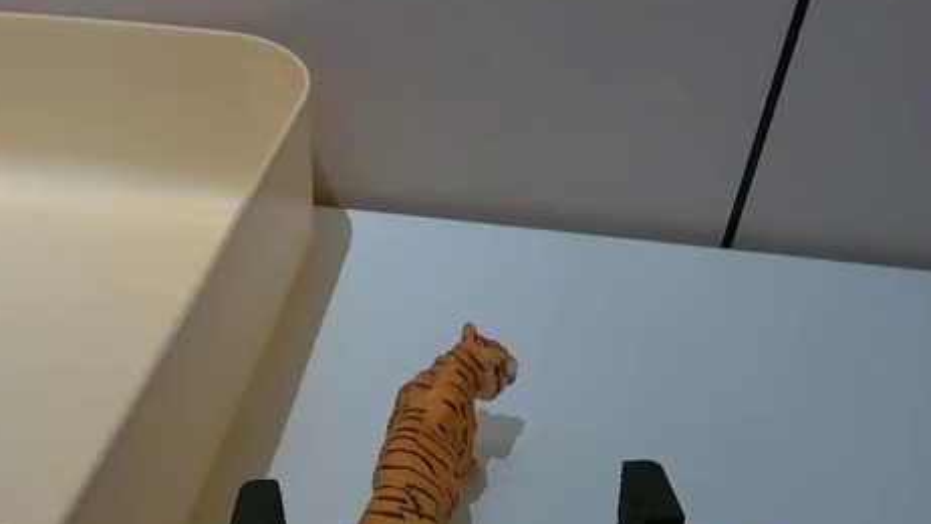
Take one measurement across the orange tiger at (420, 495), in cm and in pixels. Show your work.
Actual size ≈ 2.4 cm
Edges: (373, 479), (455, 507)
Size in the image = √((455 − 373)² + (507 − 479)²) = 87 px
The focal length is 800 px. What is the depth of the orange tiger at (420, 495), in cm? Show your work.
Depth = focal length × actual size ÷ size in the image = 800 × 2.4 ÷ 87 = 22.1 cm
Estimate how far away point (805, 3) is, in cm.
30.2
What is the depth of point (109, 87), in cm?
35.2
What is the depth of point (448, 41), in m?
0.331
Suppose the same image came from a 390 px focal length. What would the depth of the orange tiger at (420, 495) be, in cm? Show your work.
Depth = focal length × actual size ÷ size in the image = 390 × 2.4 ÷ 87 = 10.8 cm
